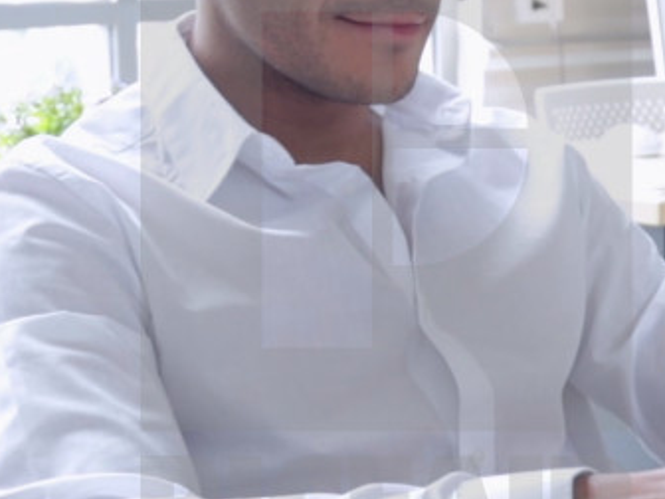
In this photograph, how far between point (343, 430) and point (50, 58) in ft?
11.8

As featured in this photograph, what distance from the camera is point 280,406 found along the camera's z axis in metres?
1.44

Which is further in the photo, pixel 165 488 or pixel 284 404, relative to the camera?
pixel 284 404

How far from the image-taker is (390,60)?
1445 mm

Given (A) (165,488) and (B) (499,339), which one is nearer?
(A) (165,488)

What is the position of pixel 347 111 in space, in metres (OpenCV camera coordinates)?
(0.01, -0.10, 1.54)

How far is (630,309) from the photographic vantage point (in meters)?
1.62

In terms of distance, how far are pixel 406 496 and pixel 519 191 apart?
0.48m

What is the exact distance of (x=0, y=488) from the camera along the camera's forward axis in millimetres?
1236

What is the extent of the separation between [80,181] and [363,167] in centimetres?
25

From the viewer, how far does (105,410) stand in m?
1.27

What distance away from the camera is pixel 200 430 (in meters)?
1.43

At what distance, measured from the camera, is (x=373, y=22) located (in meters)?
1.43

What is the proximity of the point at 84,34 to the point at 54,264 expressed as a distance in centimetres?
370

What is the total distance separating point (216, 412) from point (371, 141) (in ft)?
0.87

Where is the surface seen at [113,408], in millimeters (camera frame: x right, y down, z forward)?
(-137, 99, 1279)

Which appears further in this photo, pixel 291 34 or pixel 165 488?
pixel 291 34

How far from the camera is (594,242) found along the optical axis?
64.5 inches

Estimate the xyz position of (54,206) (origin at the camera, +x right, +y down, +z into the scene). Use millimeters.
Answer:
(-190, -29, 1392)

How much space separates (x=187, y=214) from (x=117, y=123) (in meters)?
0.10

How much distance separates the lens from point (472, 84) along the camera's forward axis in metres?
2.51
